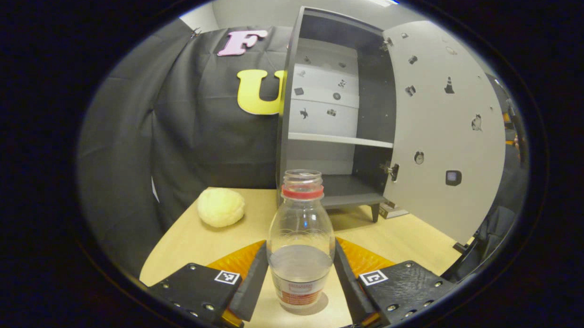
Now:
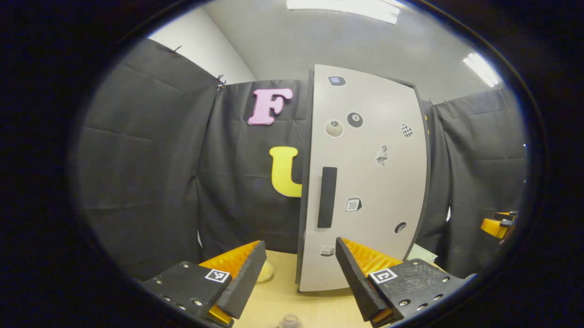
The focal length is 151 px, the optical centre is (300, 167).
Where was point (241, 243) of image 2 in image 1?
[201, 185]
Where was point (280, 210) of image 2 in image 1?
[245, 131]
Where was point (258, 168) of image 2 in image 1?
[224, 90]
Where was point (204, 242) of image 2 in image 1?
[159, 191]
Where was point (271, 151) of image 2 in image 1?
[239, 74]
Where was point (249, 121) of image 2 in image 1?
[219, 53]
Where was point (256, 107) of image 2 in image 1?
[228, 43]
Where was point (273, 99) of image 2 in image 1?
[247, 37]
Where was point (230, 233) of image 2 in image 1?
[188, 171]
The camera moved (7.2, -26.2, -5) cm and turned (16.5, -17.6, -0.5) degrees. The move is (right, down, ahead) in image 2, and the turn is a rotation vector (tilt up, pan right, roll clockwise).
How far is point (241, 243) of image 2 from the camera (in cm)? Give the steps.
Match in image 1: (201, 185)
Lens distortion: too large to triangulate
Depth ~ 84.0 cm
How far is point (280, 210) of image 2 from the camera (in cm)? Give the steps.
Match in image 1: (245, 131)
Lens distortion: too large to triangulate
Depth ~ 83.4 cm
